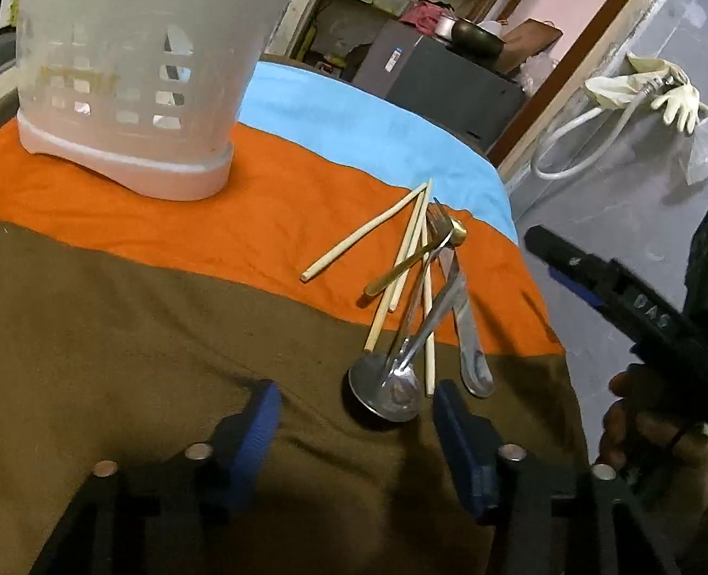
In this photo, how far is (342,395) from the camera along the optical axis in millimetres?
134

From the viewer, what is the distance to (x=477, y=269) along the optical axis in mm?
262

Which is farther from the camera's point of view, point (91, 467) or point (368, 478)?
point (368, 478)

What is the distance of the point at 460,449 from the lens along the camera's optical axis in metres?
0.083

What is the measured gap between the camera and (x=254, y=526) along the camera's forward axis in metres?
0.087

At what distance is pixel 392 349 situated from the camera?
6.21 inches

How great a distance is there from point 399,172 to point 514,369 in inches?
7.73

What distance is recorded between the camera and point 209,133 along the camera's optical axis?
14.7cm

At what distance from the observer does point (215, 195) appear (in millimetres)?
180

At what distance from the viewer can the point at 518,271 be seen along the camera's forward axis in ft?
0.987

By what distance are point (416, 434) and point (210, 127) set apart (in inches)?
7.05

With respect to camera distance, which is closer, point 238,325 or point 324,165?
point 238,325

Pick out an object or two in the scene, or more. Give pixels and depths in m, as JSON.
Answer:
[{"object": "cloth", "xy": [108, 327], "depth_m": 0.105}, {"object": "steel knife", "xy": [468, 335], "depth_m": 0.197}, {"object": "steel spoon", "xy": [387, 389], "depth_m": 0.135}, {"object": "white slotted utensil holder", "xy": [135, 84], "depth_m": 0.108}]

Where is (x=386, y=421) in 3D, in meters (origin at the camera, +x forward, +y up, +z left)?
(0.135, -0.058, -0.014)

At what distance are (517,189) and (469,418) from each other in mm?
979

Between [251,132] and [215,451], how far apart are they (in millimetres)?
229

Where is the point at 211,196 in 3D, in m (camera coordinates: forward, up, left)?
(0.179, 0.054, 0.084)

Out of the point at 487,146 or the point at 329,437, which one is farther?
the point at 487,146
